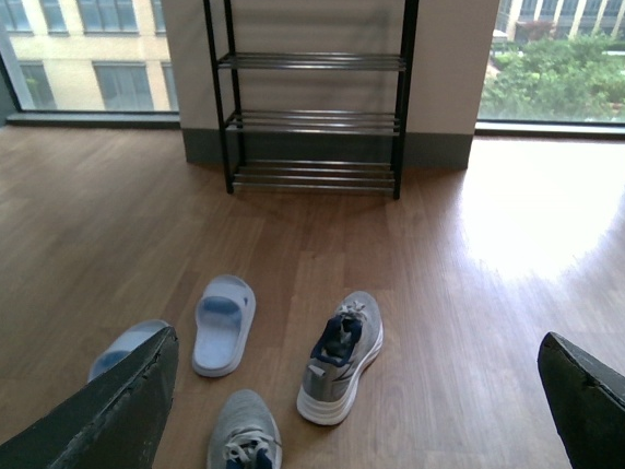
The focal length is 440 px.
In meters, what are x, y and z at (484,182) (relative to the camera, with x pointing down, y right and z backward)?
(-0.163, 0.536, -1.341)

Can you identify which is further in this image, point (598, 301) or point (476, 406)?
point (598, 301)

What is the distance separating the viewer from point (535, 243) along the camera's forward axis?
103.7 centimetres

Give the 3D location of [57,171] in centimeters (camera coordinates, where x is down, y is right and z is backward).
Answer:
(-20.6, -83.1, -143.5)

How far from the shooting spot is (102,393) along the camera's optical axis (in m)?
0.076

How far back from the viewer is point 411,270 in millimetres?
948

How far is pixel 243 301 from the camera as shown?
2.653 ft

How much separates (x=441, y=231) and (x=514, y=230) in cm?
18.7

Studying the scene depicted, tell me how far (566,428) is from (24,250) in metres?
1.188

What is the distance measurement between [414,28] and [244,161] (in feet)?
2.197

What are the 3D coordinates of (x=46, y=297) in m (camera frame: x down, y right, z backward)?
(0.128, -0.536, -0.881)

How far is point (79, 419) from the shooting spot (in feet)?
0.229

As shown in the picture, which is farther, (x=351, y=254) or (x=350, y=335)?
(x=351, y=254)

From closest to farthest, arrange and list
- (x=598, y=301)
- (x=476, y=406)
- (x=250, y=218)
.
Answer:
(x=476, y=406) < (x=598, y=301) < (x=250, y=218)

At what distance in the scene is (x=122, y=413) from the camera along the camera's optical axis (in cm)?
7.7

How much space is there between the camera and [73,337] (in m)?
0.785

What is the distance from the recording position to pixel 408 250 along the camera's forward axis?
101.1 centimetres

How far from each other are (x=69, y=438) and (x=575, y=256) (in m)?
1.130

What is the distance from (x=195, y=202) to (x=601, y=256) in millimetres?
1044

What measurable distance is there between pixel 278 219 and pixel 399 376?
1.863 ft

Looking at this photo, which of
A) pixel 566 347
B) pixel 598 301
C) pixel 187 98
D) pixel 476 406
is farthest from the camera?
pixel 187 98

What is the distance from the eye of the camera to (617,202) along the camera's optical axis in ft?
3.998
